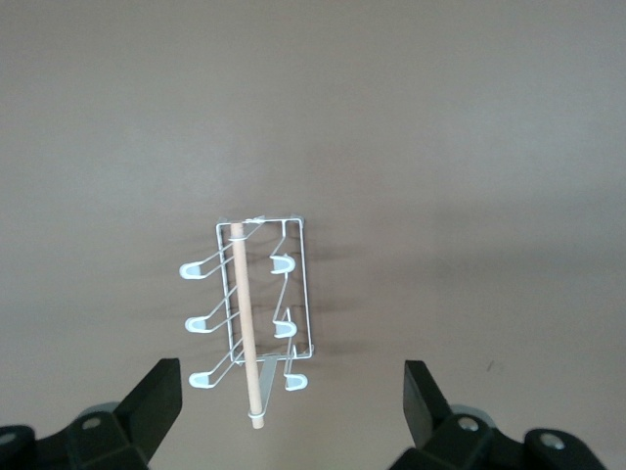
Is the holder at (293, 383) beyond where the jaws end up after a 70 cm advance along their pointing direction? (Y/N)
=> N
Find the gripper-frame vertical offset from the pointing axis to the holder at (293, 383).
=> down 14.0 cm
